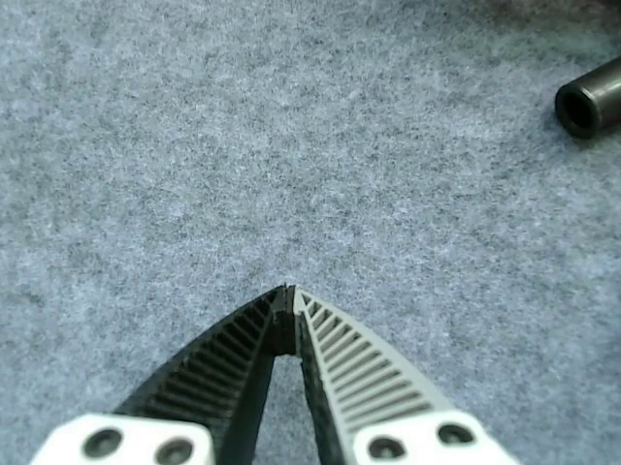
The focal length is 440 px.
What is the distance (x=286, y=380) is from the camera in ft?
0.419

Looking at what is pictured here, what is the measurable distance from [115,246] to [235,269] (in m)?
0.036

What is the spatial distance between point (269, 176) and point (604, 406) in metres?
0.117

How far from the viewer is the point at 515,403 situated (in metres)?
0.126

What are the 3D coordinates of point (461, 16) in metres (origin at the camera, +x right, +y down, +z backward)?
(0.047, -0.062, -0.131)

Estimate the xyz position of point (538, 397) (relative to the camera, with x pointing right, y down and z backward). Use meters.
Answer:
(0.067, 0.049, -0.126)

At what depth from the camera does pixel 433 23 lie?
13.2 centimetres

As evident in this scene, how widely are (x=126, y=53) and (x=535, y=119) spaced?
0.124 m

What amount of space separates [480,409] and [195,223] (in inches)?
3.86

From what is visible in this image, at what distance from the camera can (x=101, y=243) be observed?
13.1 cm

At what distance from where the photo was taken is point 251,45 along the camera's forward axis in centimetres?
13.5

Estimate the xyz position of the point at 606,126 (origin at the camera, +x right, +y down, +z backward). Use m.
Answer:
(0.082, -0.027, -0.119)

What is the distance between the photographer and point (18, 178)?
134 millimetres

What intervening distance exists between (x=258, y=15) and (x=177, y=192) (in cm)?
5.9

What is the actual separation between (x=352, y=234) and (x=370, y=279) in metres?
0.014

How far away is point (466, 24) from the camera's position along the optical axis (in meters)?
0.131

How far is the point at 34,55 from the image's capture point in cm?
13.8

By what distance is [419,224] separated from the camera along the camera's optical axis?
129mm
